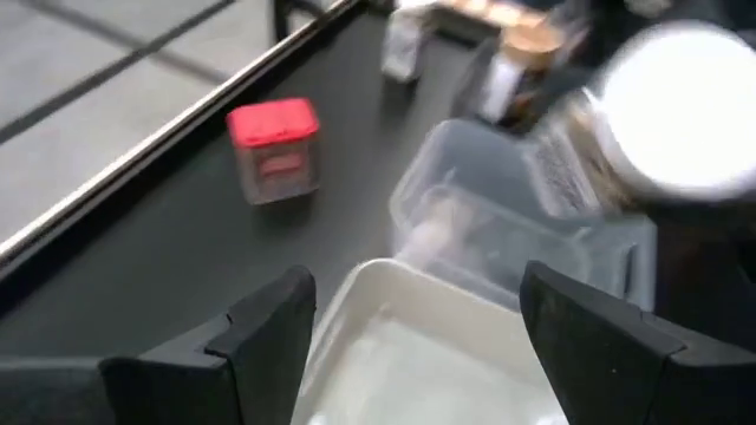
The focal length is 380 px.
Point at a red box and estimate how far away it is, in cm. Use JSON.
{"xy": [274, 146], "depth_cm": 32.0}
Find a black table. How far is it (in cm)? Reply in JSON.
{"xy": [178, 249], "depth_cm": 33.3}
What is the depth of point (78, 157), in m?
1.400
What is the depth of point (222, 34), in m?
1.971
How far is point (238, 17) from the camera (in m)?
2.086
